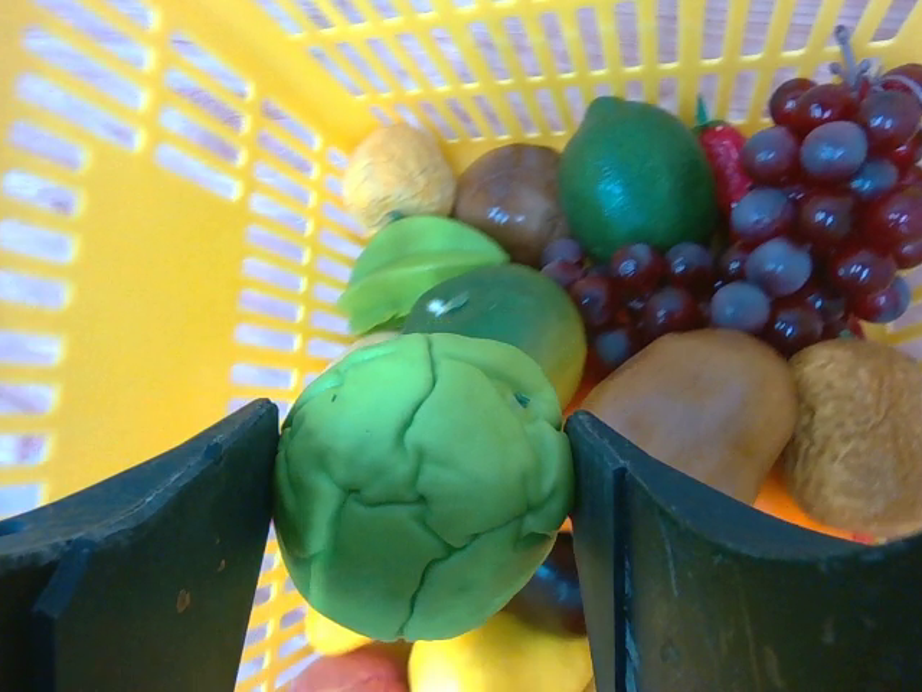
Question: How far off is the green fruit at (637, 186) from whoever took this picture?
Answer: 253 mm.

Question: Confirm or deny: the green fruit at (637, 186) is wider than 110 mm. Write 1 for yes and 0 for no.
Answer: 0

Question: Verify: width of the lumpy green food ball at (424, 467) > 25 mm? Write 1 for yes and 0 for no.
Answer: 1

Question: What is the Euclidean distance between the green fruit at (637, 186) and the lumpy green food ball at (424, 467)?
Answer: 185 mm.

